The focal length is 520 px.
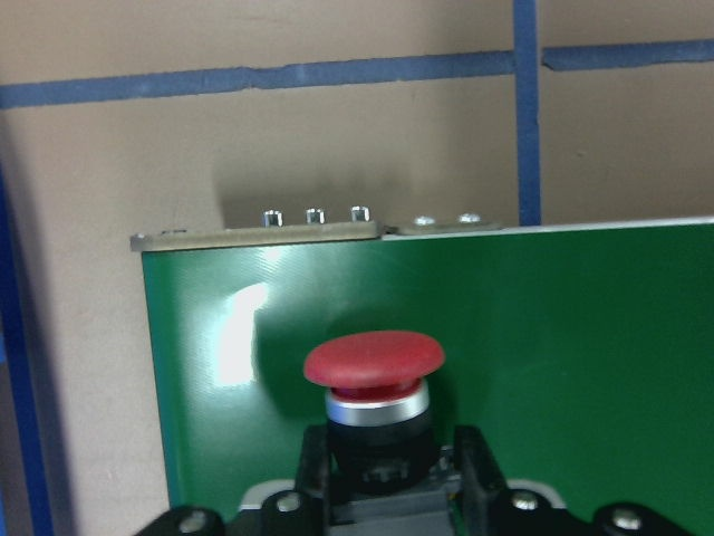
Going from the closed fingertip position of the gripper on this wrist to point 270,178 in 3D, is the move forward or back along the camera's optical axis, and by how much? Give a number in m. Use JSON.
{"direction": "forward", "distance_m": 0.071}

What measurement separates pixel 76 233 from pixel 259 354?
0.123 m

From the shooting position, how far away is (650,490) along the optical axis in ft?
0.576

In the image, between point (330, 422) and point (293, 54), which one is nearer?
point (330, 422)

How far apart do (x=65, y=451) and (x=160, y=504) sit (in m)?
0.051

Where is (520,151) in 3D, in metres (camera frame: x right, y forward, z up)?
(0.072, 0.231, 0.053)

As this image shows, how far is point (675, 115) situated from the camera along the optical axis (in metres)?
0.229

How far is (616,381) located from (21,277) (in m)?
0.251

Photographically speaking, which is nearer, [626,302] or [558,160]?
[626,302]

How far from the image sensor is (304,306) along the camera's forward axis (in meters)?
0.168

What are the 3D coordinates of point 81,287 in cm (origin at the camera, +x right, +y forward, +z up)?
(-12.7, 23.7, -0.8)

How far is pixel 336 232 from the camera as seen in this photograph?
6.49 inches

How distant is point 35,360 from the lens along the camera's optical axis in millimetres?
241

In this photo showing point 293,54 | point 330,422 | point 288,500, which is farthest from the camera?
point 293,54

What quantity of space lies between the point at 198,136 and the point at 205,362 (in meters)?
0.110

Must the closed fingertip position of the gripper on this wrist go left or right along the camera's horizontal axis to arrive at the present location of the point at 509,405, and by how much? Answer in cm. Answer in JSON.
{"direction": "right", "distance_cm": 3.7}

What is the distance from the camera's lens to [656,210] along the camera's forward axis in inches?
9.21

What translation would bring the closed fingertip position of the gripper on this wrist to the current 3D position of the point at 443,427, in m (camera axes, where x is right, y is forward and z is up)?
(0.016, 0.013, 0.005)

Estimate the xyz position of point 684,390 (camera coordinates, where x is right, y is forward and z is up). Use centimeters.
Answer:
(10.8, 17.2, -4.0)

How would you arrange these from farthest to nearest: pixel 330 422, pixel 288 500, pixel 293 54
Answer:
pixel 293 54 > pixel 330 422 > pixel 288 500

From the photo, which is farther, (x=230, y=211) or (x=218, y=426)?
(x=230, y=211)

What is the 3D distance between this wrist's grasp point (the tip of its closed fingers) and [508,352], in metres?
0.049

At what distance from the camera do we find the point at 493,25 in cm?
22.5

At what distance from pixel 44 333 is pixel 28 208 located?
58 mm

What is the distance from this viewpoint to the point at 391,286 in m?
0.167

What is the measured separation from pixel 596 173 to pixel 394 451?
0.522ft

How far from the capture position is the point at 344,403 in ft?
0.498
